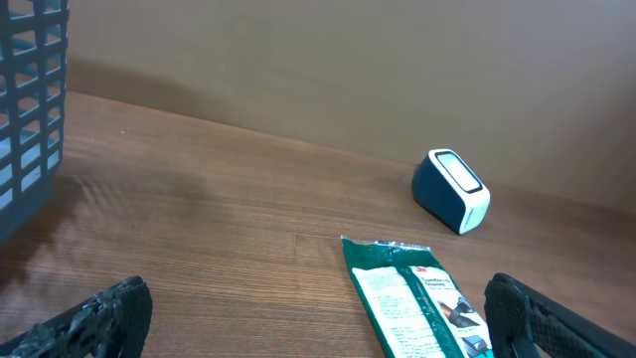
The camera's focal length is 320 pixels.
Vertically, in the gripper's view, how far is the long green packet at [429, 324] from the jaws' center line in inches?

down by 7.3in

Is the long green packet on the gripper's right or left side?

right

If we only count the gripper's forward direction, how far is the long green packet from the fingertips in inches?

5.6in

